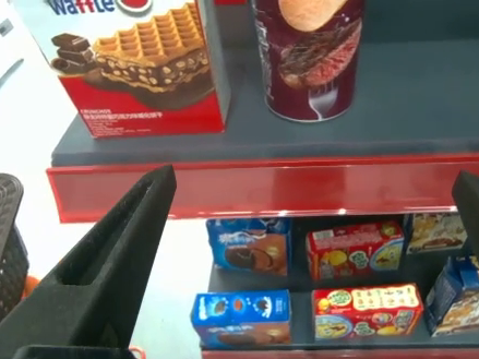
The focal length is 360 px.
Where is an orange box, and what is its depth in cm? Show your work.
Pixel: (367, 311)
Edges: (315, 315), (422, 308)
Span in the image = √((422 - 315)² + (315 - 308)²) = 107 px
Real span ≈ 14.2 cm
Distance from the camera = focal length · real span / span in the image = 360 · 14.2 / 107 = 47.8 cm
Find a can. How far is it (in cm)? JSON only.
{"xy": [309, 28], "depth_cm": 19.8}
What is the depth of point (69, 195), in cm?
24.0
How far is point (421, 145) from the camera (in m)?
0.228
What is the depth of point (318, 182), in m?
0.233
